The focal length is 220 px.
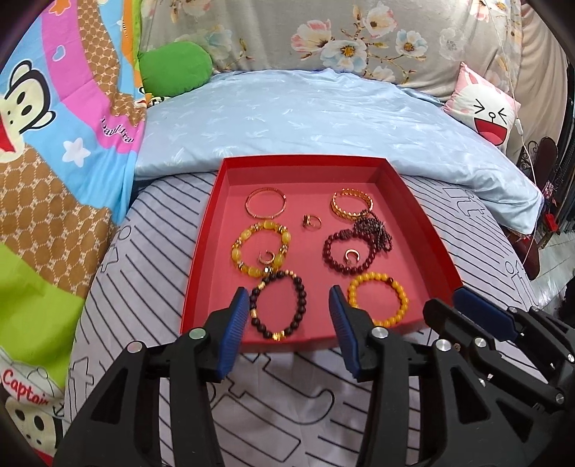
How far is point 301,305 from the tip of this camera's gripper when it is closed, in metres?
0.072

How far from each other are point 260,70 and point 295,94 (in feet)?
1.410

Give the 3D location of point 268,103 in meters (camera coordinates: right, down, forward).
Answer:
(-0.048, -0.334, 0.497)

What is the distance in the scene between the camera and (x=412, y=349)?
0.220ft

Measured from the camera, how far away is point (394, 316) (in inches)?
7.28

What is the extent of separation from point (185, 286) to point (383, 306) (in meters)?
0.203

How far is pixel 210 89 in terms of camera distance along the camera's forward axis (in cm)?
65.3

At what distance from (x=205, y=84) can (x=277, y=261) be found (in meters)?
0.876

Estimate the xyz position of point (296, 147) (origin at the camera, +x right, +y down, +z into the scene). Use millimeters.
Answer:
(14, -138, 333)

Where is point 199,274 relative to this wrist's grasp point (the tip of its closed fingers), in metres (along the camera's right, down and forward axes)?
(-0.077, 0.001, 0.051)

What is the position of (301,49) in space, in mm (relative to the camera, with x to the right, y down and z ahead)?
(62, -828, 740)

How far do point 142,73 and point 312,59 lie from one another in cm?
73.4

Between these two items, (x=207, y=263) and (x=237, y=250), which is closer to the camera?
(x=207, y=263)

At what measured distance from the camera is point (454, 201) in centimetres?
31.6

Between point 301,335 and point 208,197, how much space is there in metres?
0.229

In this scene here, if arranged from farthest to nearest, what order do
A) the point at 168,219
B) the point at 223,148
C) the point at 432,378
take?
1. the point at 223,148
2. the point at 168,219
3. the point at 432,378

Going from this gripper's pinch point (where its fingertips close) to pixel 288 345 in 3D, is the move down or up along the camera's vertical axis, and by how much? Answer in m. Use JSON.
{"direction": "down", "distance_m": 0.042}

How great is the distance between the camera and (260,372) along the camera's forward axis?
158 millimetres

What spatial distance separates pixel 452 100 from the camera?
67.9cm

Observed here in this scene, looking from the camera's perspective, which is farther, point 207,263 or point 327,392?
point 207,263

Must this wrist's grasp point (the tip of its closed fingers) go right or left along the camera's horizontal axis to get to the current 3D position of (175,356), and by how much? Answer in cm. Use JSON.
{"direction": "left", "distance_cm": 3.8}

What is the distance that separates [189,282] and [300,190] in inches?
8.13

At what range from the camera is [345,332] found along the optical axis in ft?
0.268

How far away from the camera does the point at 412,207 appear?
0.242m

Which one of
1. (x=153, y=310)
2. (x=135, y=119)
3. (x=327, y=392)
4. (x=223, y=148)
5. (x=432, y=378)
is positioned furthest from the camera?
(x=135, y=119)

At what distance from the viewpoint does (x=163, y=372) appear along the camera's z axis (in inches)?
2.40

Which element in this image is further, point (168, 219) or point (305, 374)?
point (168, 219)
